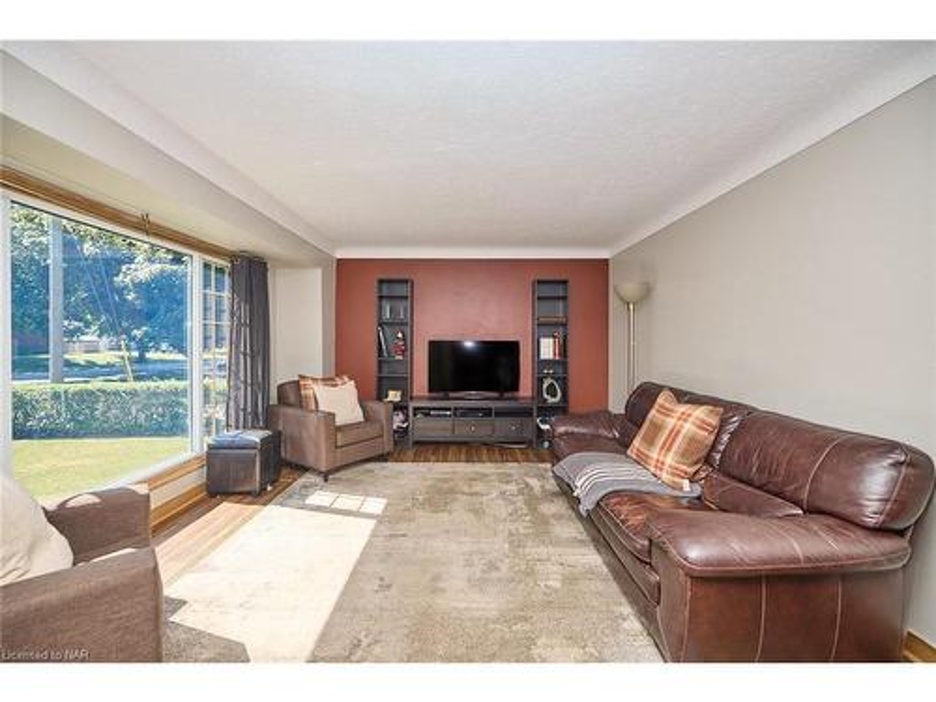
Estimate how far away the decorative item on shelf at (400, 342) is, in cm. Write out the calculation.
Edges: (400, 329), (400, 358)
Real size: about 36.7 cm
Size in the image = 358 - 329 = 29 px
Focal length: about 420 px
Distance from the camera = focal length * real size / size in the image = 420 * 36.7 / 29 = 531.5 cm
